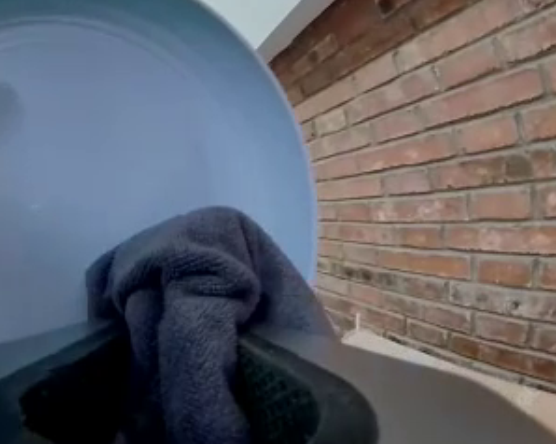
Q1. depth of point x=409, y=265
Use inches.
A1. Depth: 27.7 inches.

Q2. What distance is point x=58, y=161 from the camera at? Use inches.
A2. Approximately 4.2 inches.

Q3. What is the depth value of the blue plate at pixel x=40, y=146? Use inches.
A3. Roughly 4.0 inches from the viewpoint.

